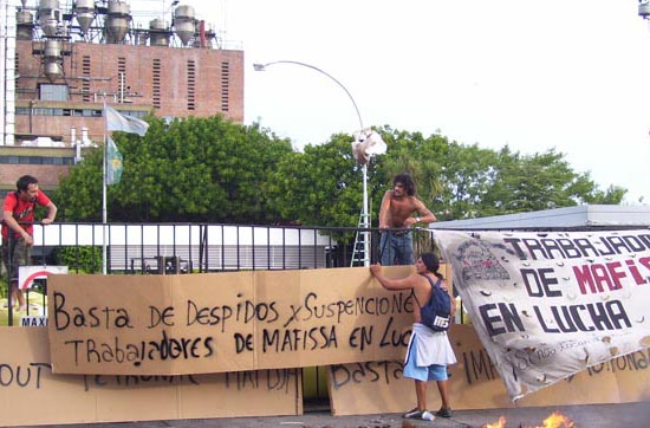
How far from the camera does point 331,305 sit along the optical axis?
8.87 metres

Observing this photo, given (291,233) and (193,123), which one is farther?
(193,123)

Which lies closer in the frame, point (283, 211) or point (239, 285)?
point (239, 285)

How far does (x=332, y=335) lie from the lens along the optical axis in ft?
29.0

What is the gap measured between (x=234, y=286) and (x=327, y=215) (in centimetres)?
3572

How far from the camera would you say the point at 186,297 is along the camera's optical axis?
8.37m

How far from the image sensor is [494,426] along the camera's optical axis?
316 inches

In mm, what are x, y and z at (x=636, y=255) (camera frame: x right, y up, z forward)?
(3441, -463, 9655)

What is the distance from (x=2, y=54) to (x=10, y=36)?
292 centimetres

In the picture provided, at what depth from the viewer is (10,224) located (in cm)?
854

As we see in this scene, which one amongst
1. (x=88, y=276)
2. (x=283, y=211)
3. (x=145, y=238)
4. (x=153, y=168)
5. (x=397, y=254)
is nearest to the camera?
(x=88, y=276)

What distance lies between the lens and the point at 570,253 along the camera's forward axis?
372 inches

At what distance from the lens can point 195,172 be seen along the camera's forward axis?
56.3 m

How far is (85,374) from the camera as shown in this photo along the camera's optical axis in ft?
27.5

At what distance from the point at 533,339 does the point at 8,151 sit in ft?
233

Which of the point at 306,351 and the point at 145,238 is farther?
the point at 145,238

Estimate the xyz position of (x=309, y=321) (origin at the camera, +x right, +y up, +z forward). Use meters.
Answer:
(-0.16, -1.07, 8.76)

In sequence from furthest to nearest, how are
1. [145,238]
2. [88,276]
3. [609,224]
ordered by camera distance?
[145,238] → [609,224] → [88,276]

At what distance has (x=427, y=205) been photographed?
3809cm

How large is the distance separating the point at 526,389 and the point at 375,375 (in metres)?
1.54

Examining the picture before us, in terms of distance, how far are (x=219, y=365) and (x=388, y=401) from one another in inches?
72.8

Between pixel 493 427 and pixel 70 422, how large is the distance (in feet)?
13.1

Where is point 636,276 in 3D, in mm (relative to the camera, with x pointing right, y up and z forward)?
(3390, -675, 9516)
